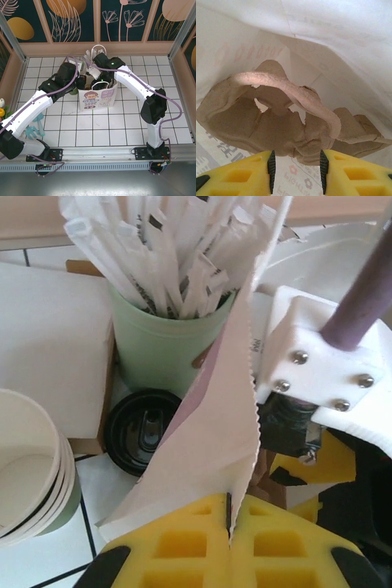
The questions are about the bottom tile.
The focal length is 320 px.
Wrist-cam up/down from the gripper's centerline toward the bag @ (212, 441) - up
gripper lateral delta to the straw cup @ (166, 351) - 5.5 centimeters to the left
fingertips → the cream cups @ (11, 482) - 24.8 centimeters
